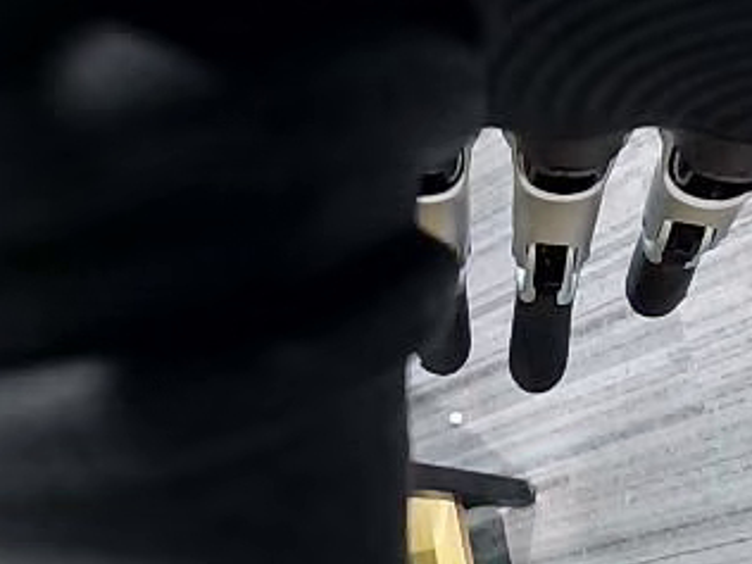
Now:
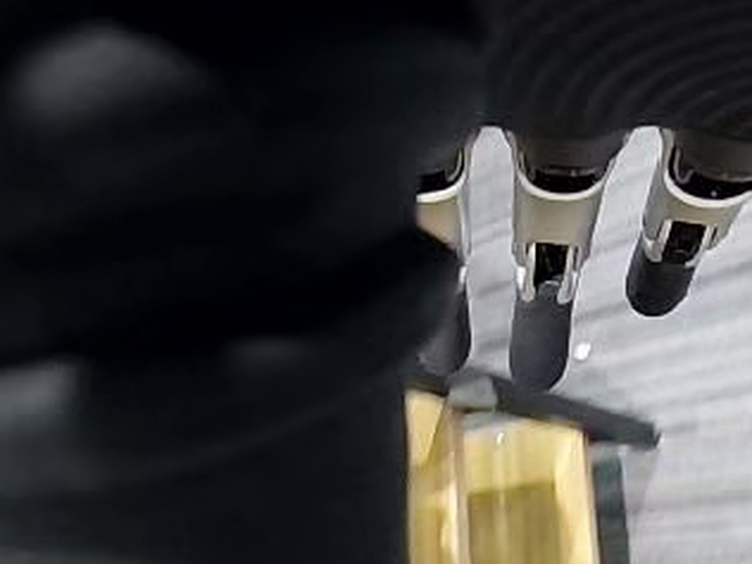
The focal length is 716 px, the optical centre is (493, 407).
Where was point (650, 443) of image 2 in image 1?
[528, 500]
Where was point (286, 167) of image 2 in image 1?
on the gripper
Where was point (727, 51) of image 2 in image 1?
on the gripper
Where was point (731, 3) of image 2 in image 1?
on the gripper
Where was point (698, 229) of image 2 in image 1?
on the gripper
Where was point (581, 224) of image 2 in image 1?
on the gripper
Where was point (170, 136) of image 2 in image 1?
on the gripper
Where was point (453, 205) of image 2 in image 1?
on the gripper
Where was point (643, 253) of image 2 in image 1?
on the gripper
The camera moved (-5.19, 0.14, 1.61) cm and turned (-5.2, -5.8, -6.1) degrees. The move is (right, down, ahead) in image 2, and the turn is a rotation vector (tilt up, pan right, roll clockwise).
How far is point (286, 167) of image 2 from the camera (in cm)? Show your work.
Match in image 1: it moves with the camera, so can't triangulate
Depth by eye ≈ 4.5 cm
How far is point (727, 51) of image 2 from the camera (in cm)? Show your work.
Match in image 1: it moves with the camera, so can't triangulate
Depth by eye ≈ 7.5 cm
